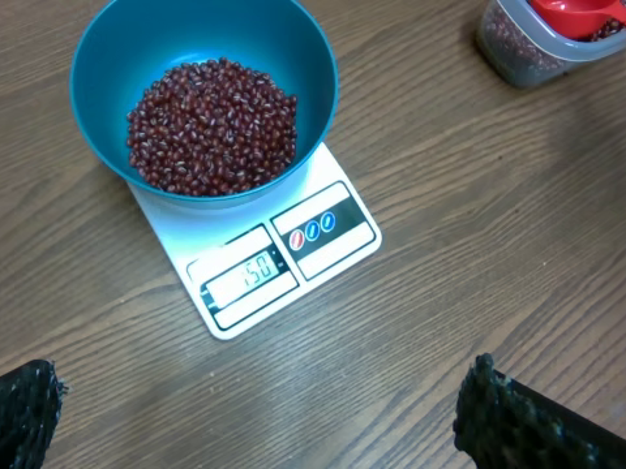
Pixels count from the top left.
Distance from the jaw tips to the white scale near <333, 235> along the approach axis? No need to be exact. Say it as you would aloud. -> Twenty-three centimetres.
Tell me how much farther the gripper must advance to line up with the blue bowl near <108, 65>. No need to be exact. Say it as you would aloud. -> Twenty-four centimetres.
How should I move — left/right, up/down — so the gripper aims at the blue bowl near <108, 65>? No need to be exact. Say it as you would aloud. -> Eleven centimetres left and five centimetres up.
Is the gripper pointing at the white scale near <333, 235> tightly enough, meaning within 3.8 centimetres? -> No.
